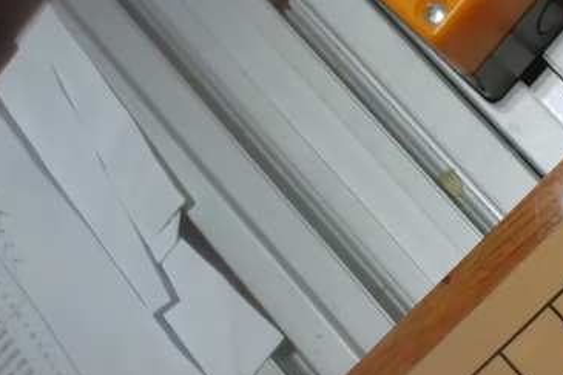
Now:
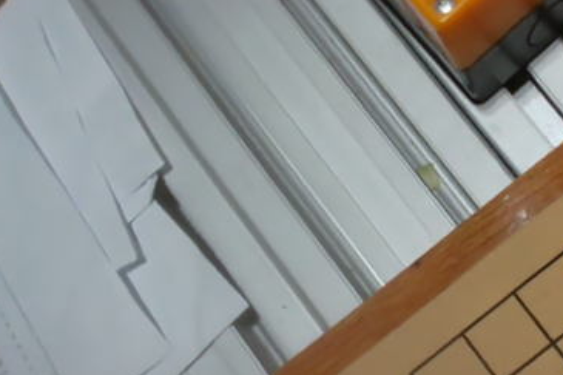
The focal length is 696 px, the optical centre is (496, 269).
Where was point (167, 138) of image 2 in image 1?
[185, 171]
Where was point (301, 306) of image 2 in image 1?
[334, 333]
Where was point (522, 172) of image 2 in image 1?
[546, 172]
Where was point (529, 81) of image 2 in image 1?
[547, 68]
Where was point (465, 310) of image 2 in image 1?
[500, 326]
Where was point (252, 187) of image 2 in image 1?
[273, 215]
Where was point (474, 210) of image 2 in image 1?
[501, 216]
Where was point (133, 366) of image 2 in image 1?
out of view
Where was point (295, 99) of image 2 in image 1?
[305, 118]
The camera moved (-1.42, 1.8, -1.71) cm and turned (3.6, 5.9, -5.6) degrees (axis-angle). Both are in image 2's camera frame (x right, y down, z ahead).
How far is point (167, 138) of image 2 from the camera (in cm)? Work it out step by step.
Same point in image 1: (185, 171)
Lens distortion: small
Corrected for the turn = (185, 171) rotated by (-3.6, -5.9, 5.6) degrees = (107, 177)
Shift in x = 107 - 167 = -60 px
Pixels from centre = 107 - 496 = -389 px
Depth = (focal length × move right - pixels from centre × move ahead) / shift = (696 × (-1.42) - (-389) × (-1.71)) / (-60) = (-988.32 - 665.19) / (-60) = -1653.51 / (-60) = 27.6 cm
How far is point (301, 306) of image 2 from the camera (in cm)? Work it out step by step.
Same point in image 1: (334, 333)
Lens distortion: small
Corrected for the turn = (334, 333) rotated by (-3.6, -5.9, 5.6) degrees = (247, 360)
Shift in x = 247 - 301 = -54 px
Pixels from centre = 247 - 496 = -249 px
Depth = (focal length × move right - pixels from centre × move ahead) / shift = (696 × (-1.42) - (-249) × (-1.71)) / (-54) = (-988.32 - 425.79) / (-54) = -1414.11 / (-54) = 26.2 cm
